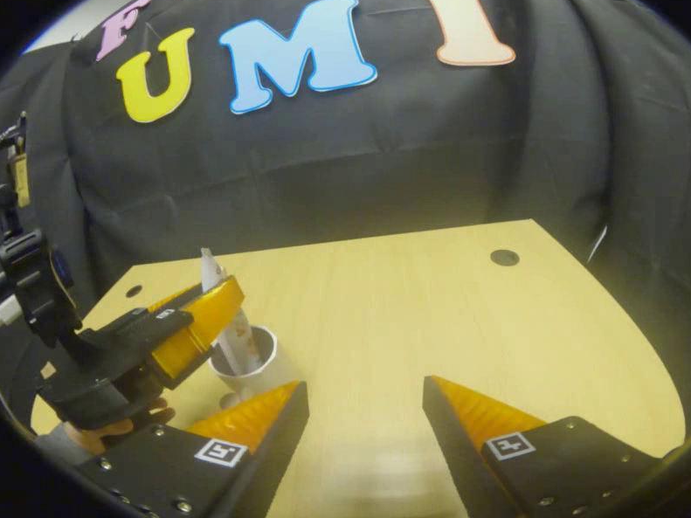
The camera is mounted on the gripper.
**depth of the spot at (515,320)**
Depth: 12.8 in.

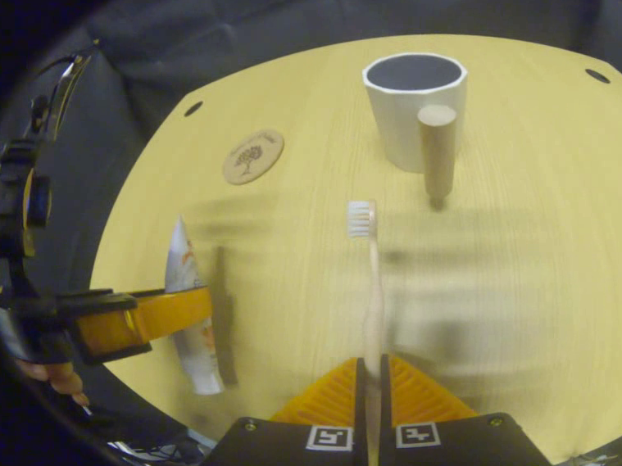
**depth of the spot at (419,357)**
Depth: 6.2 in.

